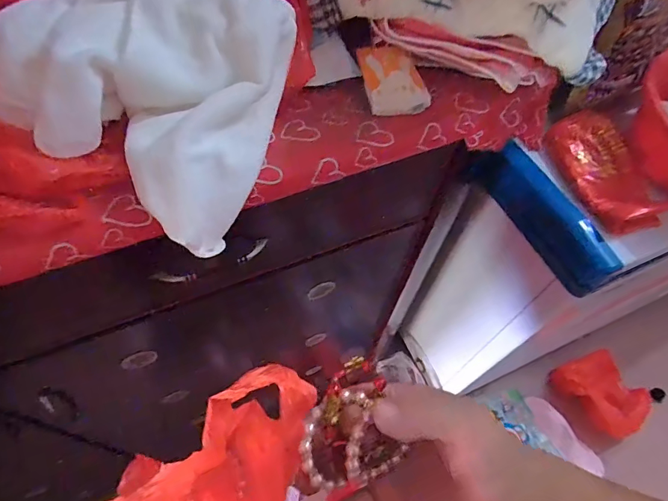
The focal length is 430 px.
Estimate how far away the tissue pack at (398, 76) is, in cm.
40.4
